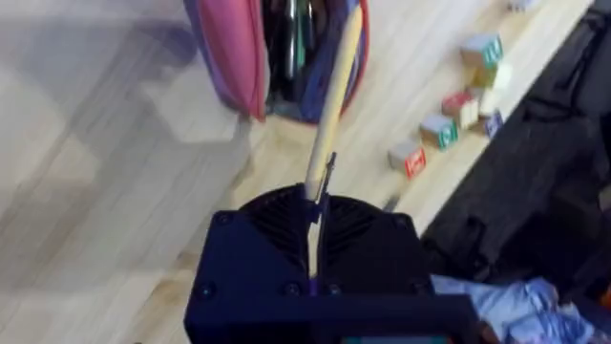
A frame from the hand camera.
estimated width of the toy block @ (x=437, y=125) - 4.6 centimetres.
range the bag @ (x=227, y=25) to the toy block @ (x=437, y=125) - 29.8 centimetres.
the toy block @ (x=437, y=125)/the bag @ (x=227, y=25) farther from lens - The toy block.
